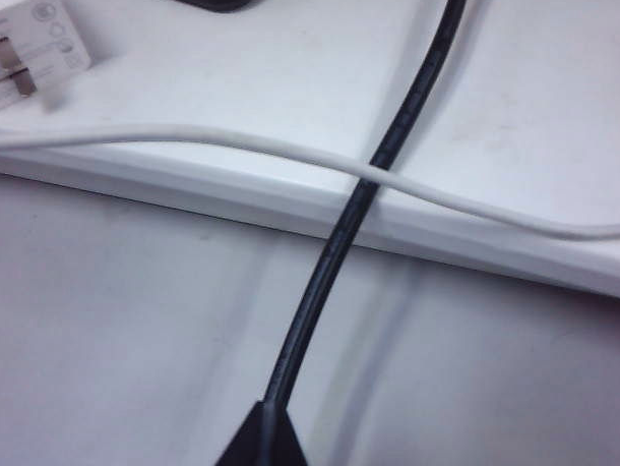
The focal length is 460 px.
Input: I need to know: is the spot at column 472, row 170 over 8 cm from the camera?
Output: yes
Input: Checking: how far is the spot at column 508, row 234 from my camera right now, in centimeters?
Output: roughly 13.2 cm
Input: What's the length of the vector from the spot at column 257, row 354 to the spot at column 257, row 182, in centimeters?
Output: roughly 5.8 cm
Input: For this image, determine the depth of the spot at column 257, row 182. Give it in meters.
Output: roughly 0.149 m
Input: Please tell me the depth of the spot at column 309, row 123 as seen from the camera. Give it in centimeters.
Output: roughly 15.9 cm
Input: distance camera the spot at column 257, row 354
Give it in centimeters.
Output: roughly 15.7 cm
